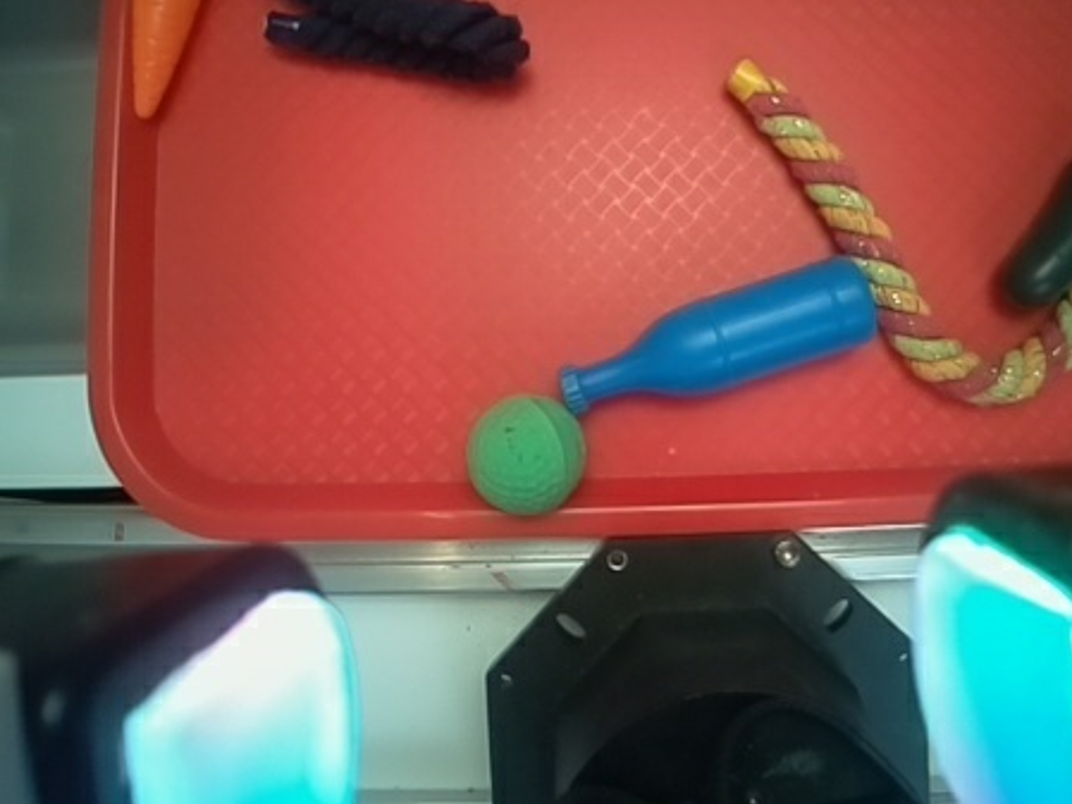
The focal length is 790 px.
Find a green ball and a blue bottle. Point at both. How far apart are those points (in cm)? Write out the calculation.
Green ball: at (526, 454), depth ≈ 25.7 cm
Blue bottle: at (727, 339), depth ≈ 26.3 cm
Offset in the image plane ≈ 7.6 cm
Depth offset = 26.3 - 25.7 = 0.6 cm
Distance = sqrt(offset in the image plane^2 + depth offset^2) = sqrt(7.6^2 + 0.6^2) = 7.6 cm
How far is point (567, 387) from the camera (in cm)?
27.2
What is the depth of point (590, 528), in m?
0.277
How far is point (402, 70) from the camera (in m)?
0.296
